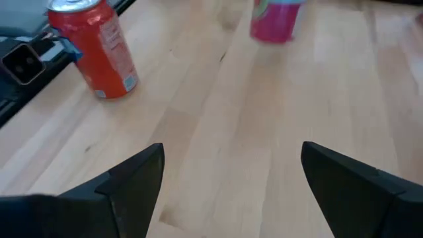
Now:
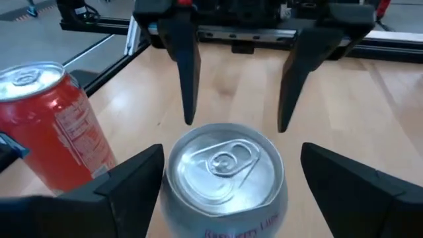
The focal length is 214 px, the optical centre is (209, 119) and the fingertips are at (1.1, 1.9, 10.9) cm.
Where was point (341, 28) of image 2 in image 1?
out of view
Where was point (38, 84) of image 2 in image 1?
[85, 1]
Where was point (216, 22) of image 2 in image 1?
out of view
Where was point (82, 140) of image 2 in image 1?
[117, 50]
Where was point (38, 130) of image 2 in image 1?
[88, 38]
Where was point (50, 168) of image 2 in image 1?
[95, 71]
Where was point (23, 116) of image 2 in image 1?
[77, 25]
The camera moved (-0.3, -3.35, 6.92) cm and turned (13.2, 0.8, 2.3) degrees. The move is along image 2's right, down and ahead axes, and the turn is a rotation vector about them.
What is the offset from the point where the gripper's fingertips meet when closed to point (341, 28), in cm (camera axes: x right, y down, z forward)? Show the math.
Same point in image 1: out of view, so can't triangulate
Depth: about 15.0 cm
Right of the camera: about 9.4 cm
Down from the camera: about -6.5 cm
Offset = (right, down, depth) - fingertips = (9.4, -6.5, 15.0) - (1.1, 1.9, 10.9) = (8.3, -8.4, 4.1) cm
Is that point where the fingertips would close? no
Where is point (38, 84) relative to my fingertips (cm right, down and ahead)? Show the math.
Same point in image 1: (85, 1)
Lens distortion: small
Without the rotation = (85, 1) rotated by (-13.2, -0.8, -2.3) degrees = (89, 63)
Shift in x = 89 - 38 = 51 px
Pixels from centre = 89 - 209 = -120 px
Depth = (focal length * move right - pixels from centre * move ahead) / shift = (214 * (-0.3) - (-120) * 6.92) / 51 = (-64.2 - (-830.4)) / 51 = 766.2 / 51 = 15.0 cm
Right of the camera: about -12.2 cm
Down from the camera: about -2.5 cm
Offset = (right, down, depth) - fingertips = (-12.2, -2.5, 15.0) - (1.1, 1.9, 10.9) = (-13.3, -4.4, 4.1) cm
Is that point where the fingertips would close? no
